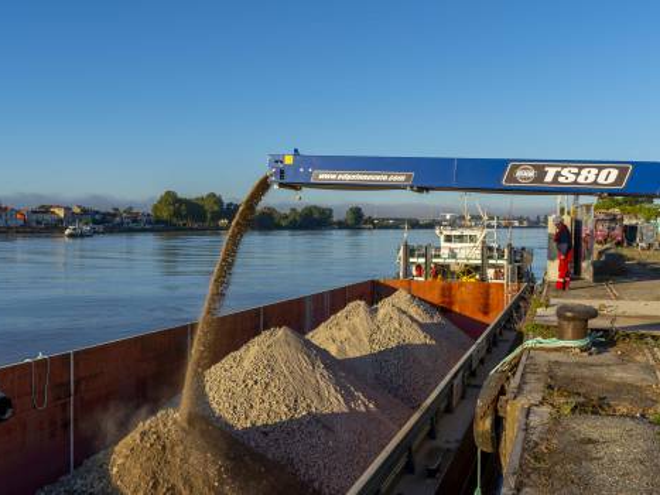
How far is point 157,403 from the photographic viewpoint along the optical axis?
808 cm

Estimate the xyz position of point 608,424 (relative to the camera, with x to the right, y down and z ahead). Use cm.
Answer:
(195, 125, 454)

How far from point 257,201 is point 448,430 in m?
3.09

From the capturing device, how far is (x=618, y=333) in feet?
25.1

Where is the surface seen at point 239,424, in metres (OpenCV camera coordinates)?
(-0.88, 1.73, 6.29)

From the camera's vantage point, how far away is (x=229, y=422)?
6294mm

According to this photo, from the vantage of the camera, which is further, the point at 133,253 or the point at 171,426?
the point at 133,253

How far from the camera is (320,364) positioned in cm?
742

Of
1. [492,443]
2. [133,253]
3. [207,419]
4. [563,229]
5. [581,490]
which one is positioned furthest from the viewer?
[133,253]

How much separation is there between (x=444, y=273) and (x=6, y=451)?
16701mm

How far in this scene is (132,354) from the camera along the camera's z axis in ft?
24.8

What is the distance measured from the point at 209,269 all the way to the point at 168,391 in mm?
31584

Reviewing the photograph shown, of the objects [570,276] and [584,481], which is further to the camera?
[570,276]

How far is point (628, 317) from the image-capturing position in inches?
356

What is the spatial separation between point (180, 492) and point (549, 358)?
3791 mm

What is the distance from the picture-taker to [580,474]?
148 inches

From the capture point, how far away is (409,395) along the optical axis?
9.15 m

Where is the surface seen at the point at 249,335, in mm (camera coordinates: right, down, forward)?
(-1258, 1379, 10095)

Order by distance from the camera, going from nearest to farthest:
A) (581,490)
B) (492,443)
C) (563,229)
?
(581,490)
(492,443)
(563,229)

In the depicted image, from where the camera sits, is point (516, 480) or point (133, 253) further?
point (133, 253)

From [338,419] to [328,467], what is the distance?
648mm

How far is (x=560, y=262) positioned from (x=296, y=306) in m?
5.18

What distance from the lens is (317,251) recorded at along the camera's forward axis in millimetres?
63064
